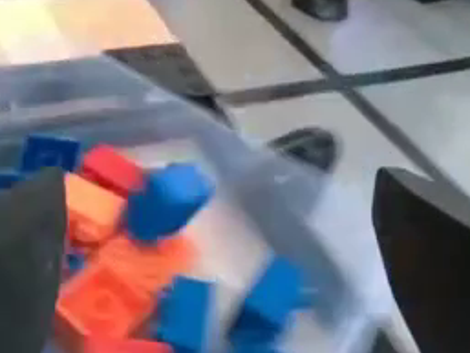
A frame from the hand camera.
**Between the claim that the blue block seen at (176, 192) is further left than the orange block seen at (94, 203) and the claim that the orange block seen at (94, 203) is further left than the blue block seen at (176, 192), which is correct, the second claim or the first claim?**
The second claim.

**Sorting the blue block seen at (176, 192) and the orange block seen at (94, 203) by pixel x in ascending order, which comes first, the blue block seen at (176, 192) or the orange block seen at (94, 203)?**
The orange block.

